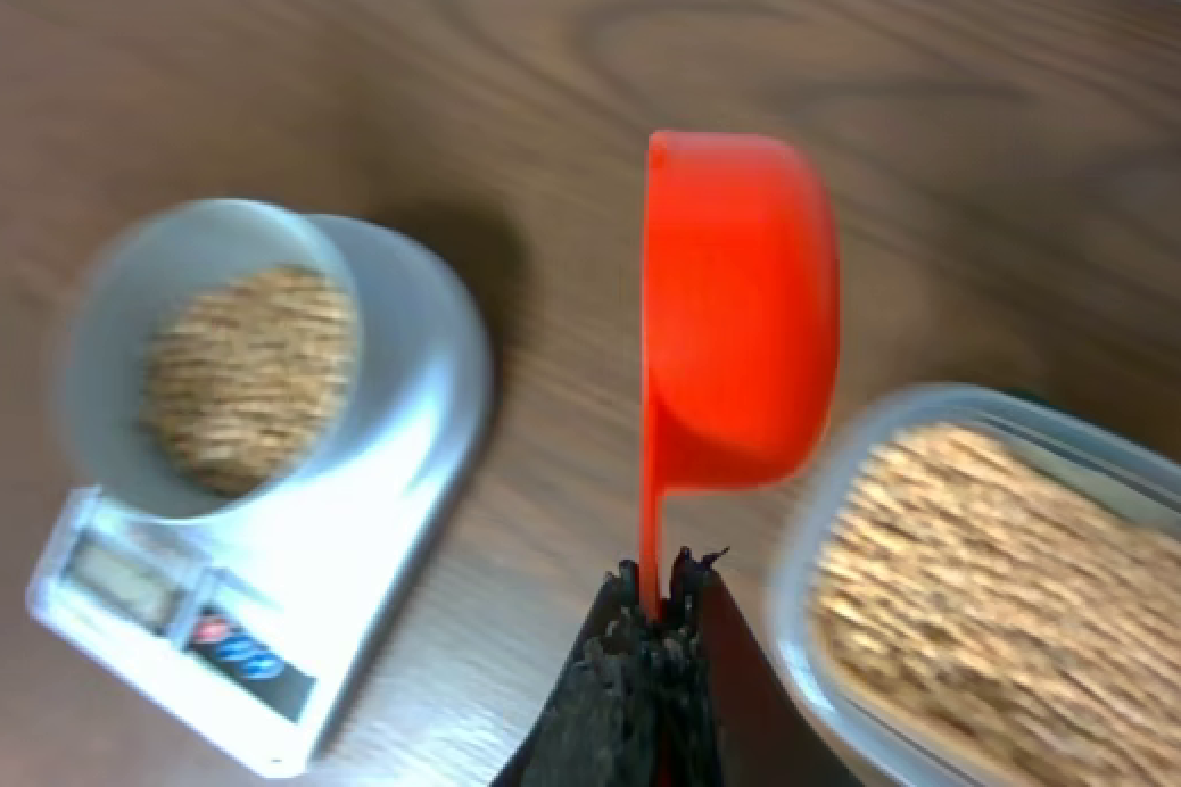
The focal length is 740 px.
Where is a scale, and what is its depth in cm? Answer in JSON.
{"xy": [226, 608], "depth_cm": 31.0}
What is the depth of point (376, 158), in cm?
36.7
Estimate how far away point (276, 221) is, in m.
0.272
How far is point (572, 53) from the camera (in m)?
0.362
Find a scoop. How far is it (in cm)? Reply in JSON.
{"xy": [736, 367], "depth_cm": 10.0}
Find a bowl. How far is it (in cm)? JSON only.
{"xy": [217, 239], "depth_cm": 28.8}
